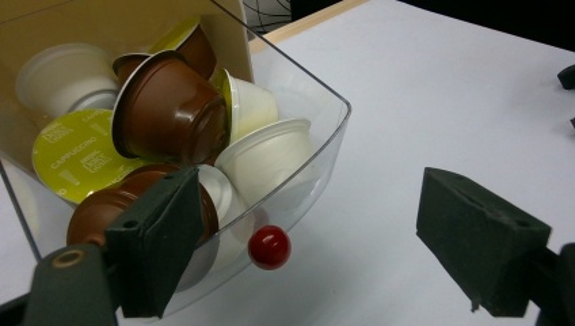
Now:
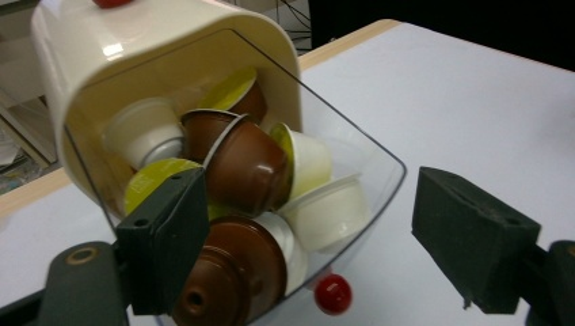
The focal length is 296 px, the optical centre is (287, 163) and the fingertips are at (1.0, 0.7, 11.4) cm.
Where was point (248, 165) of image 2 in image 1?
[169, 105]
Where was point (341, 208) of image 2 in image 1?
[283, 155]
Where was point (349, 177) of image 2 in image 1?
[292, 121]
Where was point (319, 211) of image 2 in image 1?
[257, 158]
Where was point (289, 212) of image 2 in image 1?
[227, 163]
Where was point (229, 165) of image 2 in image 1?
[146, 106]
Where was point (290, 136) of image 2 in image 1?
[229, 80]
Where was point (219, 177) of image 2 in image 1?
[134, 121]
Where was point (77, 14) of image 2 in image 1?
out of view
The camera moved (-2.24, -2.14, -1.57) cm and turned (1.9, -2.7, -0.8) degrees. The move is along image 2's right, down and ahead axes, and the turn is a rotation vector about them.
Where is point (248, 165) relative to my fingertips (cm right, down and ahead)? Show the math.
In image 1: (169, 105)
Lens distortion: small
Corrected for the turn = (169, 105) rotated by (-1.9, 2.7, 0.8) degrees = (186, 115)
Disparity in x = 186 - 248 = -62 px
Pixels from centre = 186 - 287 = -101 px
Depth = (focal length · move right - pixels from centre · move ahead) / disparity = (296 · (-2.24) - (-101) · (-1.57)) / (-62) = (-663.04 - 158.57) / (-62) = -821.61 / (-62) = 13.3 cm
Right of the camera = (x - centre x) · depth / focal length = (248 - 287) · 13.3 / 296 = -1.8 cm
Down from the camera = (y - centre y) · depth / focal length = (165 - 163) · 13.3 / 296 = 0.1 cm
From the fingertips = (right, down, depth) - fingertips = (-1.8, 0.1, 13.3) - (1.0, 0.7, 11.4) = (-2.8, -0.6, 1.9) cm
Would closing now pinch that exact spot? no
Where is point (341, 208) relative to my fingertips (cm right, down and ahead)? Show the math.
In image 1: (283, 155)
Lens distortion: small
Corrected for the turn = (283, 155) rotated by (-1.9, 2.7, 0.8) degrees = (297, 165)
Disparity in x = 297 - 341 = -44 px
Pixels from centre = 297 - 287 = 10 px
Depth = (focal length · move right - pixels from centre · move ahead) / disparity = (296 · (-2.24) - 10 · (-1.57)) / (-44) = (-663.04 - (-15.7)) / (-44) = -647.34 / (-44) = 14.7 cm
Right of the camera = (x - centre x) · depth / focal length = (341 - 287) · 14.7 / 296 = 2.7 cm
Down from the camera = (y - centre y) · depth / focal length = (208 - 163) · 14.7 / 296 = 2.2 cm
From the fingertips = (right, down, depth) - fingertips = (2.7, 2.2, 14.7) - (1.0, 0.7, 11.4) = (1.7, 1.5, 3.3) cm
Would closing now pinch that exact spot? no
